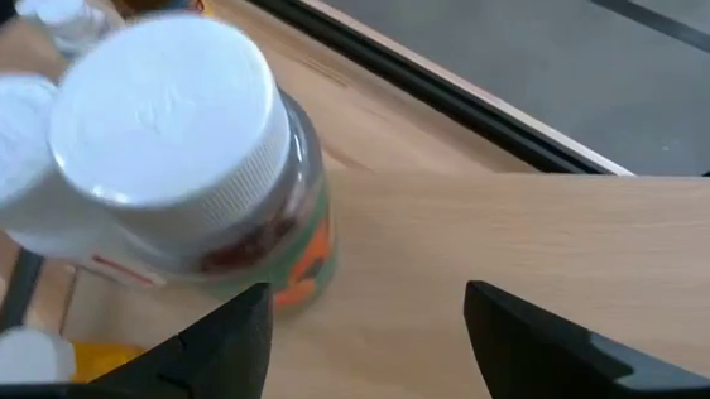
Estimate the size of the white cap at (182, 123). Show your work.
True span ≈ 4.6 cm
Endpoints: (67, 177), (274, 81)
Span in the image = √((274 - 67)² + (177 - 81)²) = 228 px
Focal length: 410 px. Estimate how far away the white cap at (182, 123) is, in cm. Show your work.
Depth = focal length · true span / span in the image = 410 · 4.6 / 228 = 8.3 cm
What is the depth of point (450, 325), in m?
0.178
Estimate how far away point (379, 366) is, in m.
0.175
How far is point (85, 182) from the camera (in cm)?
8.1
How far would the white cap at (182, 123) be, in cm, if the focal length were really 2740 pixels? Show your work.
Depth = focal length · true span / span in the image = 2740 · 4.6 / 228 = 55.3 cm
